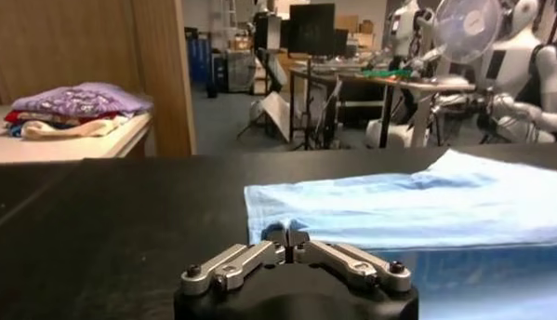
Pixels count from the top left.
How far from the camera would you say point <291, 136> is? 324.8 cm.
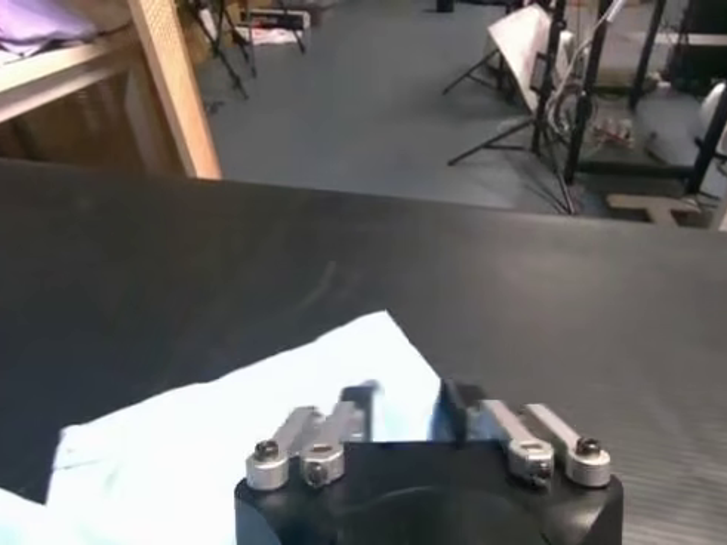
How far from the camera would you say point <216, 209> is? 37.1 cm.
